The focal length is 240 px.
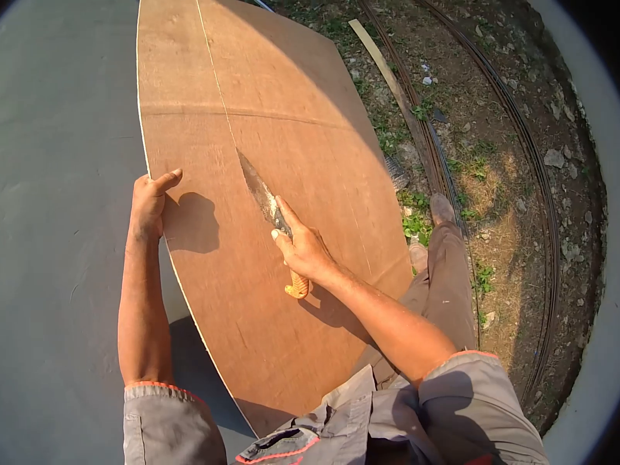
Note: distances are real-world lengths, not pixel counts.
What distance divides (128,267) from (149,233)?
6.1cm

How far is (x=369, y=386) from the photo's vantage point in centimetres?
44.7

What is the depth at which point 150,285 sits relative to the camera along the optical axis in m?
0.286

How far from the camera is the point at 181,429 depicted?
184 millimetres

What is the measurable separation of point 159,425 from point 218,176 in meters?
0.426

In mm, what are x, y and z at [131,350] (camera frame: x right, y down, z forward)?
(-247, 164, 235)

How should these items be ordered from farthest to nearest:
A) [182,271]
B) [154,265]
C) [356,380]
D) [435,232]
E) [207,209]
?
1. [435,232]
2. [356,380]
3. [207,209]
4. [182,271]
5. [154,265]

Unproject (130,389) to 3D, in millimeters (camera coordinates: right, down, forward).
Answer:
(-238, 212, 200)

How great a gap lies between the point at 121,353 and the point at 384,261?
34.27 inches

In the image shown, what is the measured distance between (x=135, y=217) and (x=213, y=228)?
0.479ft

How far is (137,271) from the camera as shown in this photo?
0.900 feet

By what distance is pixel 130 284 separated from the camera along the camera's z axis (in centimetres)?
26.5

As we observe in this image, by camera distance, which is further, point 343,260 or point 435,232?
point 435,232

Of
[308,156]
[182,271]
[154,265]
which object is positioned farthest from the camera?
[308,156]

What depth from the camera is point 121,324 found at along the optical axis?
0.249 meters

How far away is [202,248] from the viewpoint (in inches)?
14.88

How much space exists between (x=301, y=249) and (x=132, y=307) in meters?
0.280

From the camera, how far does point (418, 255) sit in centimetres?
108.9

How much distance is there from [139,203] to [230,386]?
1.159ft

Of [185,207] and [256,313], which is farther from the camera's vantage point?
[256,313]

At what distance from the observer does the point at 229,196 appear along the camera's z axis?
1.444 ft

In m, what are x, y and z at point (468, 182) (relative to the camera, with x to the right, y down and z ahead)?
(0.758, -0.244, 0.940)

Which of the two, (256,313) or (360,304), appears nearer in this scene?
(360,304)
